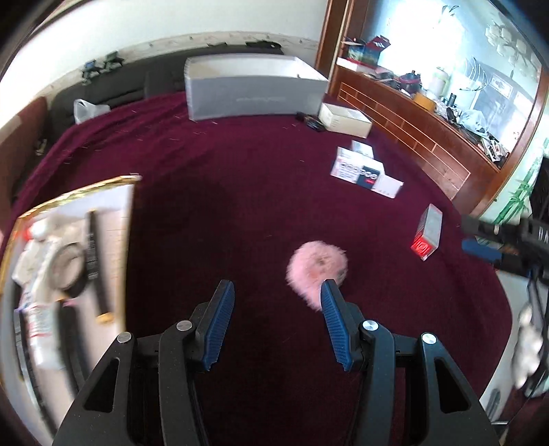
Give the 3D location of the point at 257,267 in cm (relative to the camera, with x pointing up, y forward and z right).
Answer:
(-3.3, 19.1, -1.7)

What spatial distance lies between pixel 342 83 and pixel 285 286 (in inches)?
55.77

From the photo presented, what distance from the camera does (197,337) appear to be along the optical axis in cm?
7.1

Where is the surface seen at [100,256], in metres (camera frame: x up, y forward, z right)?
(-0.026, 0.161, -0.181)

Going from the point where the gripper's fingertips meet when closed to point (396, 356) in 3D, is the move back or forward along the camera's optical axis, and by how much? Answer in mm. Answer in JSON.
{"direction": "back", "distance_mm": 73}

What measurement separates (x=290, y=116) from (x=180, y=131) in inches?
9.38

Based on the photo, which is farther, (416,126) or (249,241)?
(416,126)

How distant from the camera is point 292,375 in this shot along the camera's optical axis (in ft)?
0.445

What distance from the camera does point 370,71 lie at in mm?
905

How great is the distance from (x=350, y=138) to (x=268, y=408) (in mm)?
466

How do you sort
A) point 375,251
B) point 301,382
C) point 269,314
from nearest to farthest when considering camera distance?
1. point 301,382
2. point 269,314
3. point 375,251

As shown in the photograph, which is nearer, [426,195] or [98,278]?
[98,278]

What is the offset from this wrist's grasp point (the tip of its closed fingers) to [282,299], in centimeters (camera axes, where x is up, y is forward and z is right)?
(-2.4, 4.5, 0.6)

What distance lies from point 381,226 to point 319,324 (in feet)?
0.512

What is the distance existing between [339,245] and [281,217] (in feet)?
0.231

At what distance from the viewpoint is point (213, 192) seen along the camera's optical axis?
0.242 meters

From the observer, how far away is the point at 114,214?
7.86 inches

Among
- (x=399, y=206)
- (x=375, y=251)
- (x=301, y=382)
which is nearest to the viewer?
(x=301, y=382)

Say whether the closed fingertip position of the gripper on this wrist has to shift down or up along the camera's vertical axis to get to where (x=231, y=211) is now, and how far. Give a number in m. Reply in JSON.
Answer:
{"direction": "up", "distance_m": 0.057}

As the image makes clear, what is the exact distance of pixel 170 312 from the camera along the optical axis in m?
0.151

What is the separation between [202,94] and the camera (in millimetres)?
312

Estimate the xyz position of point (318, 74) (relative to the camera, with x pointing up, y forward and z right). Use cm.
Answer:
(35.8, 37.4, 9.8)

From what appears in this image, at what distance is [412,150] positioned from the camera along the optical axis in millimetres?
799

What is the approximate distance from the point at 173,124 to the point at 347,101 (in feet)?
3.826

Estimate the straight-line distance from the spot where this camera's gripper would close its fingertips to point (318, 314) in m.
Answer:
0.066

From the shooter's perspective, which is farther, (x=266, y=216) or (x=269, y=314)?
(x=266, y=216)

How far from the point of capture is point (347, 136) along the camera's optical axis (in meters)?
0.405
